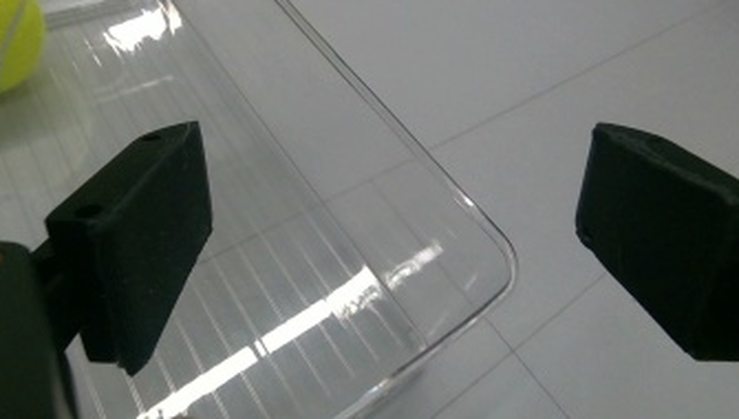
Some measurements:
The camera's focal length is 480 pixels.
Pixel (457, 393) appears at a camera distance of 17 cm.
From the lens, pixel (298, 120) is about 22 cm away.
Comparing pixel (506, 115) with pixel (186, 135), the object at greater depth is pixel (506, 115).
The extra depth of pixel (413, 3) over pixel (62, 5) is 5 cm.
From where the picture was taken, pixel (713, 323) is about 7 cm away.
